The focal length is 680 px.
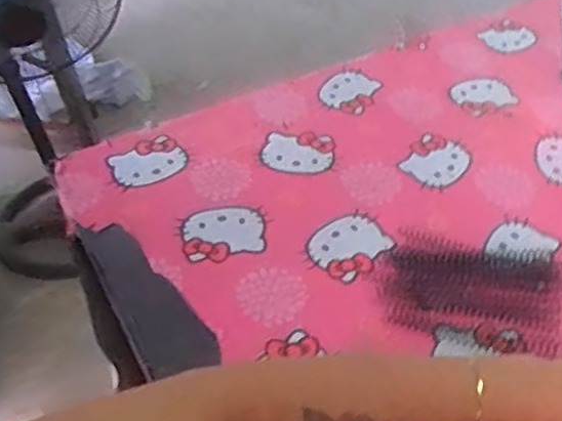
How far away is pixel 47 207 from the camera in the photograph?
1.97 meters

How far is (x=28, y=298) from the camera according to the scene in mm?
1794

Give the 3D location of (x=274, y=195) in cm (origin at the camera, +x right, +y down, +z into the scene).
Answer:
(-0.5, -1.6, 72.9)

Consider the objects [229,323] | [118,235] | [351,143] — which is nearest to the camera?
[229,323]

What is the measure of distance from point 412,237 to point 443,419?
25.6 centimetres

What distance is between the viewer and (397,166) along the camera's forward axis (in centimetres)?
74.6

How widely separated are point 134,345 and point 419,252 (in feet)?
0.91

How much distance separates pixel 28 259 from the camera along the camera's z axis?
195.5 cm

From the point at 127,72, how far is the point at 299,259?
6.373 feet

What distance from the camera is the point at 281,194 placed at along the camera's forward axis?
73.2 centimetres

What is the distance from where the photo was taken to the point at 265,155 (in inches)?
30.07

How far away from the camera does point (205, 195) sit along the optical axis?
0.72 m

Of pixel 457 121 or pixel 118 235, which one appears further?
pixel 457 121

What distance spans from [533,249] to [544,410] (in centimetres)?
23.2

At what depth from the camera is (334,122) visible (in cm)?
81.2

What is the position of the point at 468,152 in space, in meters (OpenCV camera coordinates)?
(0.214, -0.067, 0.753)

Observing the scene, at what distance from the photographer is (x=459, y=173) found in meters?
0.73

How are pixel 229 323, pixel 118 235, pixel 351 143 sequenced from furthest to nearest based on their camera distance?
pixel 351 143 > pixel 118 235 > pixel 229 323

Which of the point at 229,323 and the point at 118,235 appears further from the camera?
the point at 118,235

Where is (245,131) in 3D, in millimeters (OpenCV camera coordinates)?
(-37, -90, 790)

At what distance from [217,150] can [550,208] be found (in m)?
0.37

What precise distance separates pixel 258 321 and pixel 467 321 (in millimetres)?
184

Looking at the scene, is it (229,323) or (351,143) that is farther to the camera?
(351,143)
